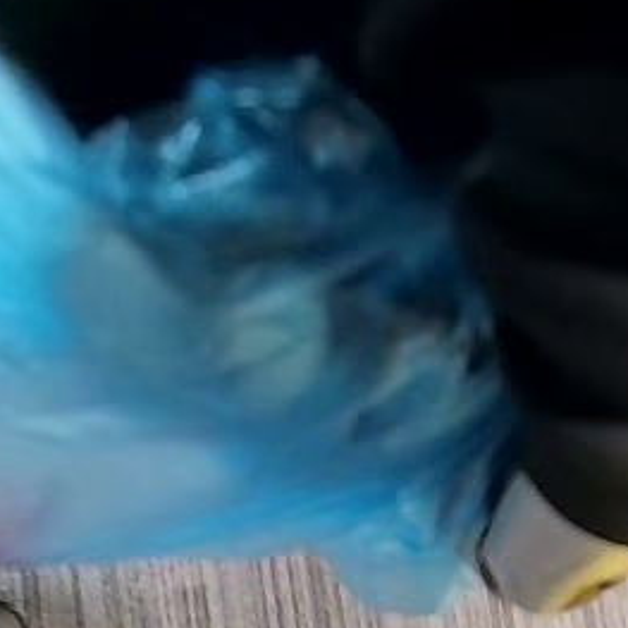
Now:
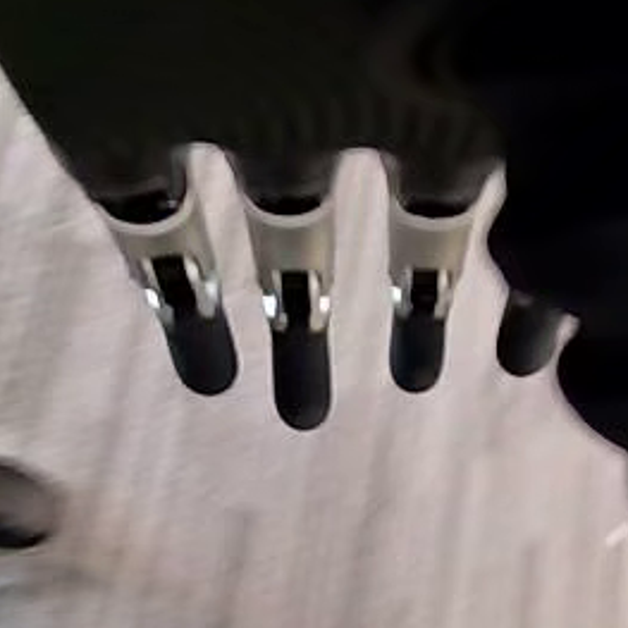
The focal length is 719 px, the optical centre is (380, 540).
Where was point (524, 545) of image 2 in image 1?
hidden
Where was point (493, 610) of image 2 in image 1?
hidden
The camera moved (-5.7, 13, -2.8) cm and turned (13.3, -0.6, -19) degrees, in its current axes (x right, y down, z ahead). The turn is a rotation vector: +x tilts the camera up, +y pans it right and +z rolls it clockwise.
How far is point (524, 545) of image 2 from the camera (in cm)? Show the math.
Match in image 1: hidden, so can't triangulate
Depth by eye ≈ 71.3 cm
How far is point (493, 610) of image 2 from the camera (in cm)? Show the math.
Match in image 1: hidden, so can't triangulate
Depth by eye ≈ 68.5 cm
